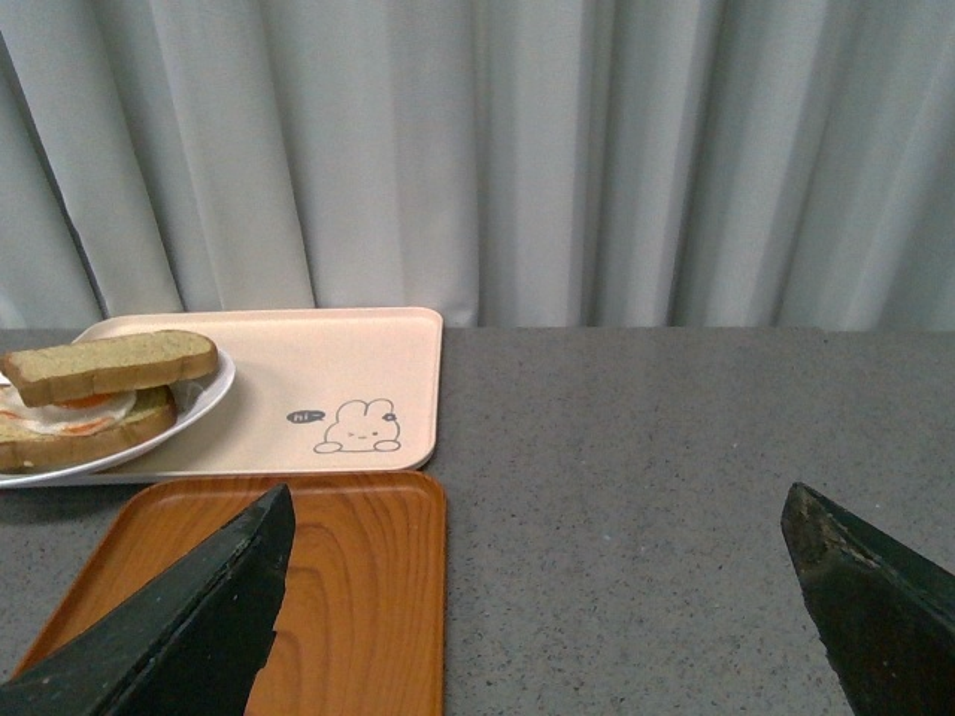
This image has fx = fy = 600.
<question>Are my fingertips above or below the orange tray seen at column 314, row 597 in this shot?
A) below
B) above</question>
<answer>B) above</answer>
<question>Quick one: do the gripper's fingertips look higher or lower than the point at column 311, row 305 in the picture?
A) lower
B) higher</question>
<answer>A) lower</answer>
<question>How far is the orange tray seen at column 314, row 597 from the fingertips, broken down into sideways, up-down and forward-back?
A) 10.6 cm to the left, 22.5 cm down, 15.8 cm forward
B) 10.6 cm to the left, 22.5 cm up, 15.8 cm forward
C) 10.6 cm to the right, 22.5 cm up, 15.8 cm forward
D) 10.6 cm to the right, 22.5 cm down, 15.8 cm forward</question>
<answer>A) 10.6 cm to the left, 22.5 cm down, 15.8 cm forward</answer>
